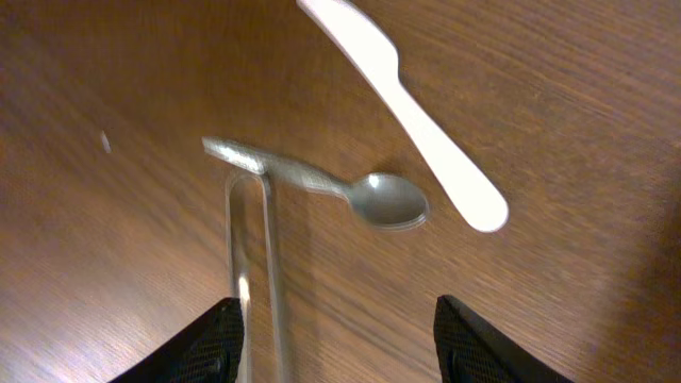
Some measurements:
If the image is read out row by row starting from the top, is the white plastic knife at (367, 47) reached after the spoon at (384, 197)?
No
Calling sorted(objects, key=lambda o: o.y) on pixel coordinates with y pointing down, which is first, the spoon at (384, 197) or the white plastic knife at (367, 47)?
The white plastic knife
